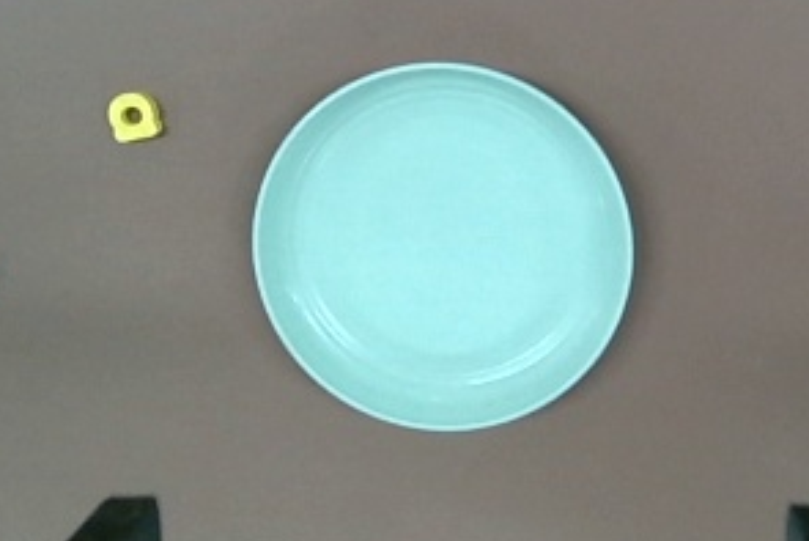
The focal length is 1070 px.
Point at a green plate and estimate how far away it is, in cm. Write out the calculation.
Location: (448, 245)
Endpoints: (253, 248), (634, 248)
Span in pixels = 634 - 253 = 381 px
Real span ≈ 20.0 cm
Distance from the camera = focal length · real span / span in pixels = 1070 · 20.0 / 381 = 56.2 cm
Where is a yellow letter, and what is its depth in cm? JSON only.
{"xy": [135, 116], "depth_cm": 57.2}
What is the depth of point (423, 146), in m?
0.562
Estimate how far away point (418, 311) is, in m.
0.580
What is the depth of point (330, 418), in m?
0.599
